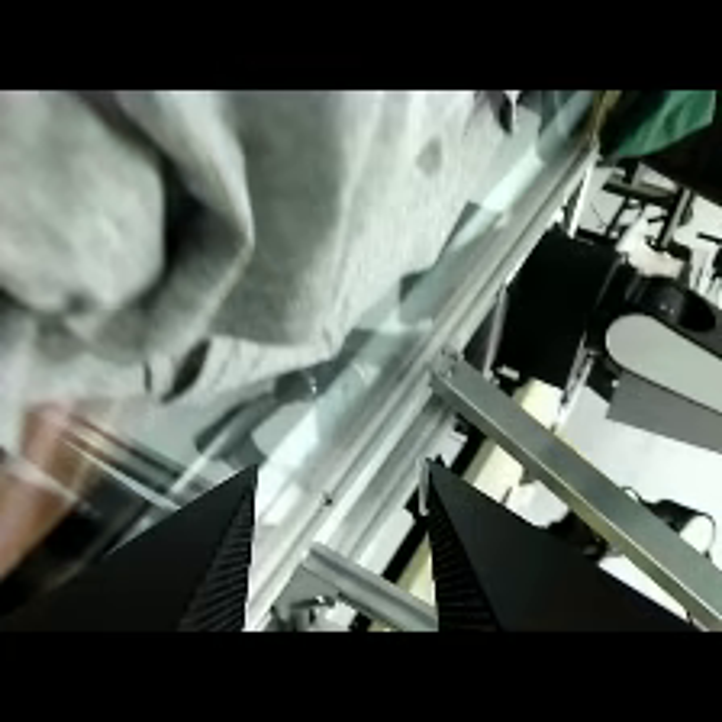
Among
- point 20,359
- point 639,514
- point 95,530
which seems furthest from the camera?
point 639,514

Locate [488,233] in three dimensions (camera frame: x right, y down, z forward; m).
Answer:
(0.118, -0.109, 0.605)

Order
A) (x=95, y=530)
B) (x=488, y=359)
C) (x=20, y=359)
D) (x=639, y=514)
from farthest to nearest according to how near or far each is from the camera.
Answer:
(x=488, y=359)
(x=639, y=514)
(x=95, y=530)
(x=20, y=359)

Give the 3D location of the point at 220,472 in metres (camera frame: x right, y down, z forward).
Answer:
(-0.059, 0.050, 0.393)

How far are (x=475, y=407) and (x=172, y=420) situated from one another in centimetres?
26.6

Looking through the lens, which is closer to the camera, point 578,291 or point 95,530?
point 95,530

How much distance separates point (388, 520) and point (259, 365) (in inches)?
11.75

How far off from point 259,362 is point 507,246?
1.196 ft

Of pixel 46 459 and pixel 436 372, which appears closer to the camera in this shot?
pixel 46 459

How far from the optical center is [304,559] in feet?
1.53

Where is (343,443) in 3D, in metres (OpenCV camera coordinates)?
(0.004, 0.046, 0.510)

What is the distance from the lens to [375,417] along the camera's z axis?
1.760ft

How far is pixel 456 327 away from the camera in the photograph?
0.60 metres

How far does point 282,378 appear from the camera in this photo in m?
0.41

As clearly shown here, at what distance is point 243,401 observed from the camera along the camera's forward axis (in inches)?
14.96

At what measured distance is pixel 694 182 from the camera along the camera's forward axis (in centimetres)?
150.5

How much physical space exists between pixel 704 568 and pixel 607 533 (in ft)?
0.20

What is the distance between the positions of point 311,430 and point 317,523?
7.3 centimetres

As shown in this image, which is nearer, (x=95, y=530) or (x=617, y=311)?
(x=95, y=530)

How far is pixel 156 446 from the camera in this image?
1.089 feet

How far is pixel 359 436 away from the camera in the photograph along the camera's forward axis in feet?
1.72

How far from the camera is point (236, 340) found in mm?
331

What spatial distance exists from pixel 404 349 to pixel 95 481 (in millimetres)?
278
